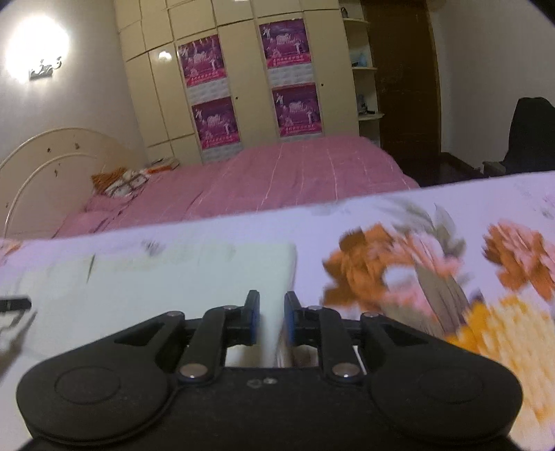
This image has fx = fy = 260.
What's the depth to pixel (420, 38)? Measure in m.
1.90 m
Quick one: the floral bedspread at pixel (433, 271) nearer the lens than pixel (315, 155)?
yes
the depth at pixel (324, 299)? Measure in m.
0.20 m
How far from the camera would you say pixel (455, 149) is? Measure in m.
2.43 m
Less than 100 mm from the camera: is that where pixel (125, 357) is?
yes
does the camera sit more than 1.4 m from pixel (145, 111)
yes
